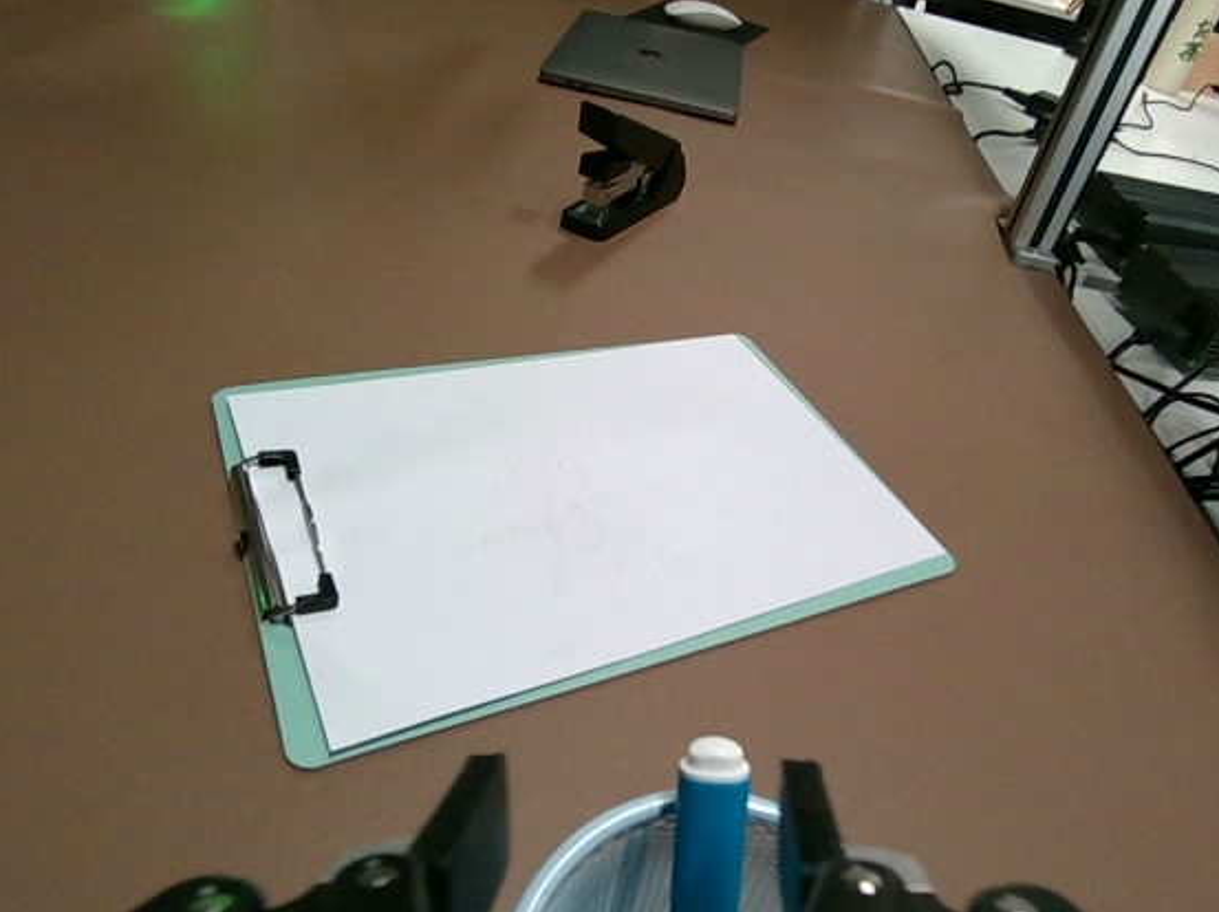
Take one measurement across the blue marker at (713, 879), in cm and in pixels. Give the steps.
Real size ≈ 1.4 cm
Endpoints: (673, 876), (741, 881)
Size in the image = √((741 - 673)² + (881 - 876)²) = 68 px
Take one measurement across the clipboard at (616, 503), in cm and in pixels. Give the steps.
Real size ≈ 30.7 cm
Endpoints: (250, 582), (853, 453)
Size in the image = √((853 - 250)² + (582 - 453)²) = 617 px
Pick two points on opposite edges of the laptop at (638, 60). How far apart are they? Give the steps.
Real size ≈ 20.8 cm
Endpoints: (558, 43), (738, 83)
Size in the image = √((738 - 558)² + (83 - 43)²) = 184 px
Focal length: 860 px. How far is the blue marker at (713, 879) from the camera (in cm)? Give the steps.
Depth = focal length · real size / size in the image = 860 · 1.4 / 68 = 17.7 cm
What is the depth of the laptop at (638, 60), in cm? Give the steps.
Depth = focal length · real size / size in the image = 860 · 20.8 / 184 = 97.2 cm
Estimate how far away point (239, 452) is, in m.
0.385
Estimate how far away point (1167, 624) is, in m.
0.431
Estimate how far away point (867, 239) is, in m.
0.734
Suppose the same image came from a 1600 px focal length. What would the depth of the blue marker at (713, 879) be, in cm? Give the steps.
Depth = focal length · real size / size in the image = 1600 · 1.4 / 68 = 32.9 cm
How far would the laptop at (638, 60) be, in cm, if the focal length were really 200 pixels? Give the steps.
Depth = focal length · real size / size in the image = 200 · 20.8 / 184 = 22.6 cm
